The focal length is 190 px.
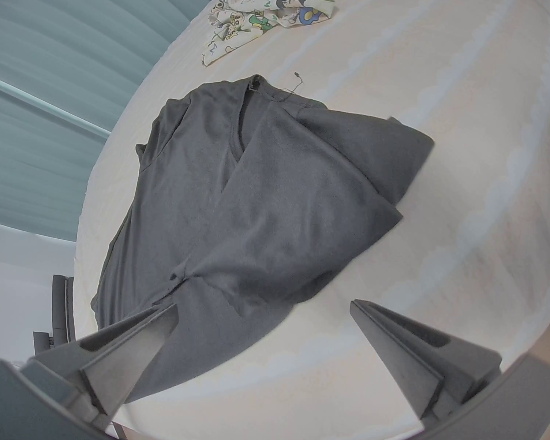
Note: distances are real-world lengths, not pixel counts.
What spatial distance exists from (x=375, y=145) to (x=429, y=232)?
61 millimetres

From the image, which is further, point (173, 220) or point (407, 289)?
point (173, 220)

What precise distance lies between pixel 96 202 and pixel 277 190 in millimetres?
833

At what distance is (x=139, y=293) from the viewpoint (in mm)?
223

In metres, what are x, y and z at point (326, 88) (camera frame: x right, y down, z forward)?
(0.049, -0.117, 0.147)

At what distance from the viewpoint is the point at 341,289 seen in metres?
0.109

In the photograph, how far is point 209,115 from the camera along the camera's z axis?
21.6 centimetres

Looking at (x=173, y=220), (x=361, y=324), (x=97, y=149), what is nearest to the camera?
(x=361, y=324)

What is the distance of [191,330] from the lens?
15.9cm

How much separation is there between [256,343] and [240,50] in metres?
0.390

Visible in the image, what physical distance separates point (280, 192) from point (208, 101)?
0.190 meters

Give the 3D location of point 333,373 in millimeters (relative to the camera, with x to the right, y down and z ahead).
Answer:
(38, 95, 98)

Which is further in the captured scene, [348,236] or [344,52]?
[344,52]

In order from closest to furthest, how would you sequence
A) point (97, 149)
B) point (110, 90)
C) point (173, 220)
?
1. point (173, 220)
2. point (110, 90)
3. point (97, 149)

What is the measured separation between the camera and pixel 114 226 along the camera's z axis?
351 millimetres

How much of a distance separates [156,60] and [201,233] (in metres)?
1.548

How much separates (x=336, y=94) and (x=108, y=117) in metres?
1.721

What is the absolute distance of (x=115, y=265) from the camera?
288 mm

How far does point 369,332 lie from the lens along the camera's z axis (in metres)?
0.077

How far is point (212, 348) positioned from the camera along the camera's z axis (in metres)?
0.143

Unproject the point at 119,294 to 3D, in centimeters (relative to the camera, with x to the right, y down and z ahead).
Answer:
(-27.2, 13.7, 26.0)

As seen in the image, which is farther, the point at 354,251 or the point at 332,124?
the point at 332,124

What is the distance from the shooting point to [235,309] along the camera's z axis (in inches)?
5.56
